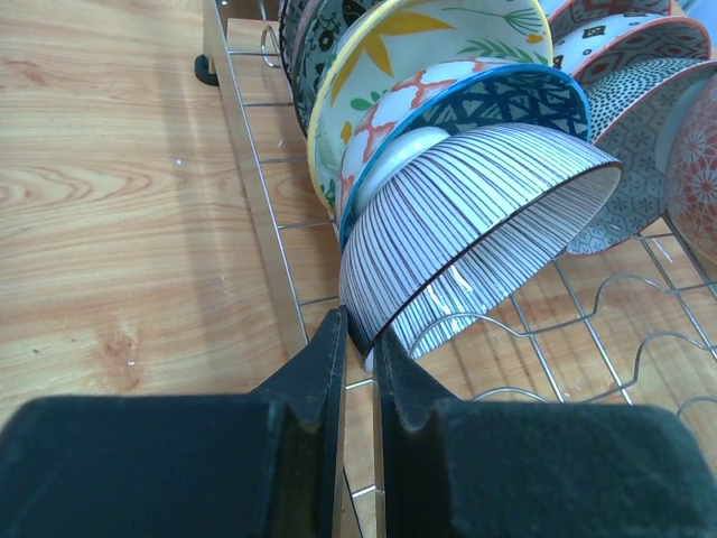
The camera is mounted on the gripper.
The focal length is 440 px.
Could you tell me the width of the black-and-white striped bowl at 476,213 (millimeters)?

Approx. 89 millimeters

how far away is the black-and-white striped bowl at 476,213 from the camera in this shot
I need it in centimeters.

Approx. 12.0 centimeters

